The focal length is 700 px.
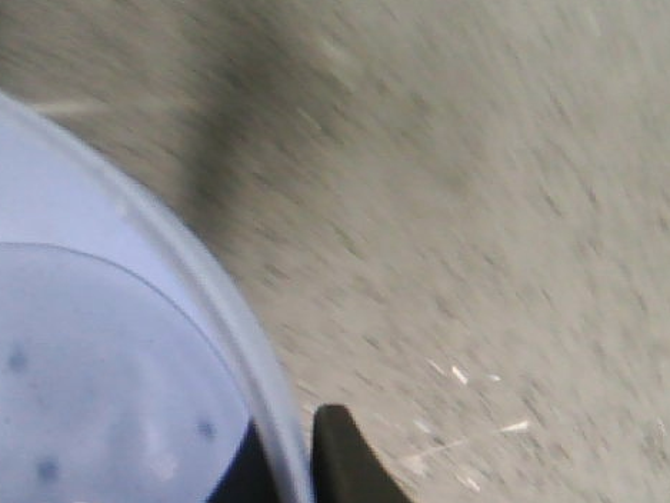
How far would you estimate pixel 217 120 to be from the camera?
246 millimetres

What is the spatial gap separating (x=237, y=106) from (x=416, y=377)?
0.11 metres

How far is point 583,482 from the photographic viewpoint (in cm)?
22.7

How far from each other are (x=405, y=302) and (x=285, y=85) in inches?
3.39

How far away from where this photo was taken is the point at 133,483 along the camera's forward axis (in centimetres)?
14.6

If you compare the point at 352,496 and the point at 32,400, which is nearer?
the point at 352,496

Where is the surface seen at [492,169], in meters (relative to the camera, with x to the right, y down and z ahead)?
(0.052, -0.027, 0.238)

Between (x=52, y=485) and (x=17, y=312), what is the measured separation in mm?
38

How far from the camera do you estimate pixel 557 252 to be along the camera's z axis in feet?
0.77

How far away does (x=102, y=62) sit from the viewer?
25.1 centimetres

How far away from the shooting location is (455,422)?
0.23m

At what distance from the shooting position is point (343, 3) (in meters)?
0.25

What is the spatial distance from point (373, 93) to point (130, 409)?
5.59 inches

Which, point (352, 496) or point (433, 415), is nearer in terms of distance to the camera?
point (352, 496)

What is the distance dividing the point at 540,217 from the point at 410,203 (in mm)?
43

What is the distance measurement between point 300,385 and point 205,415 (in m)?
0.09

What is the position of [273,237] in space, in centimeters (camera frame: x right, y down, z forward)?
(-2.1, -0.5, 24.0)

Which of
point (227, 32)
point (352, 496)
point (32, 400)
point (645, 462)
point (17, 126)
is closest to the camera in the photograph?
point (352, 496)

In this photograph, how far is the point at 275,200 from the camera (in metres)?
0.24

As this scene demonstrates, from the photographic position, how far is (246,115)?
0.24 meters

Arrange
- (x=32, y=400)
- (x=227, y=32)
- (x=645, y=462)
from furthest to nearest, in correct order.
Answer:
(x=227, y=32) → (x=645, y=462) → (x=32, y=400)

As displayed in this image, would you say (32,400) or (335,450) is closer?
(335,450)

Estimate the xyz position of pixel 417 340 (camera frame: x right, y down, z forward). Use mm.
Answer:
(28, 30, 234)
